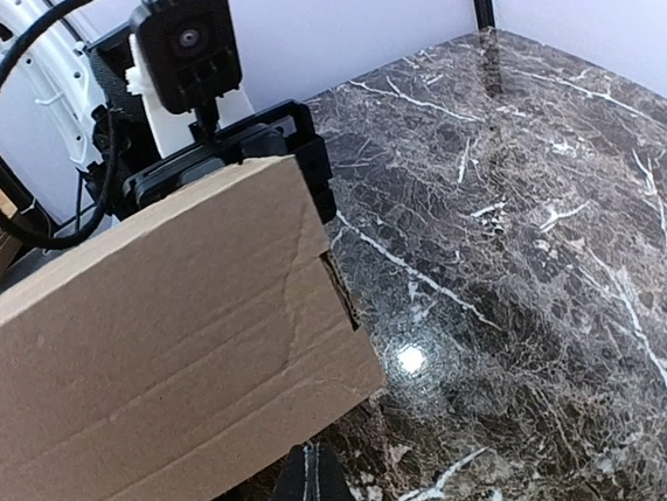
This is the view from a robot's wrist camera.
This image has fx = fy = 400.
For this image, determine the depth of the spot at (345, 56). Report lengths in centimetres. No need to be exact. 70 centimetres
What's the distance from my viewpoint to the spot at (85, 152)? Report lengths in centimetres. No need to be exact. 38 centimetres
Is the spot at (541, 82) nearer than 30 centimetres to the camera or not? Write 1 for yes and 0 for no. 0
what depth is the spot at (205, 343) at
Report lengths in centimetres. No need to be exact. 11 centimetres
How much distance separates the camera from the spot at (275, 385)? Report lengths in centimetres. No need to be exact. 12 centimetres
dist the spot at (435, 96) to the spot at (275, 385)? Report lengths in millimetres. 551 millimetres
